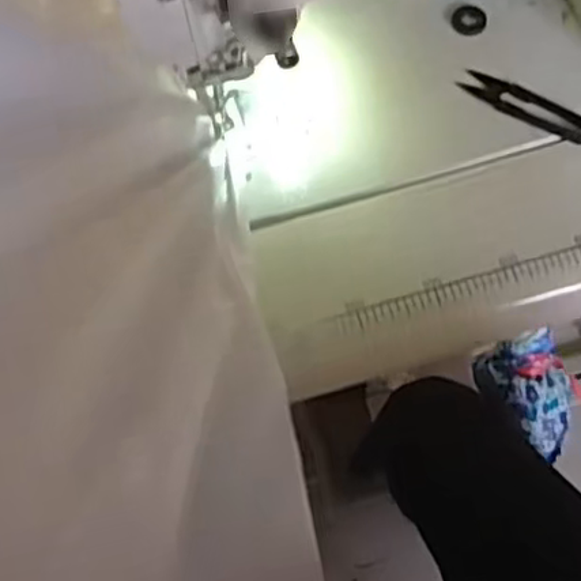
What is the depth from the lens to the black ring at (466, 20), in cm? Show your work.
Opposite edges: (449, 20), (487, 20)
Actual span parallel to the image plane ~ 2.8 cm
Span in pixels = 487 - 449 = 38 px
Focal length ~ 820 px
Depth = focal length * actual span / span in pixels = 820 * 2.8 / 38 = 60.4 cm
